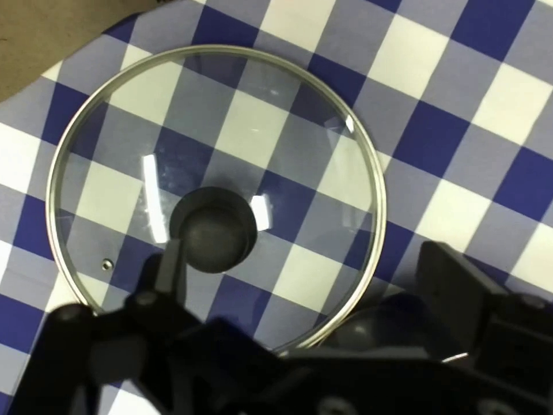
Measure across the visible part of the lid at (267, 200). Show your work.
Real size ≈ 24.9 cm
Edge pixels: (56, 153), (384, 226)
Apparent size = √((384 − 56)² + (226 − 153)²) = 336 px
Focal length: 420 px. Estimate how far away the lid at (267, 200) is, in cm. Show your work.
Depth = focal length × real size / apparent size = 420 × 24.9 / 336 = 31.1 cm
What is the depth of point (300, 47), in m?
0.295
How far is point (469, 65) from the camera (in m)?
0.294
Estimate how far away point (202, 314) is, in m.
0.340
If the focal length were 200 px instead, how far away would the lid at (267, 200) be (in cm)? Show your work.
Depth = focal length × real size / apparent size = 200 × 24.9 / 336 = 14.8 cm
